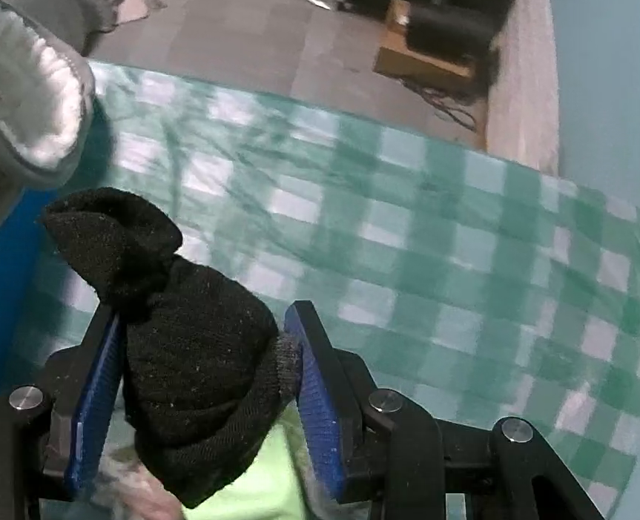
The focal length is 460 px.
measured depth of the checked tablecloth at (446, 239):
13.2 in
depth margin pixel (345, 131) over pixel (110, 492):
3.3 in
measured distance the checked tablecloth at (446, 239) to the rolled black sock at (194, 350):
10.5 in
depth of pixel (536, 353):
12.7 in
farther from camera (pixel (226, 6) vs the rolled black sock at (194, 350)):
Pixel (226, 6)
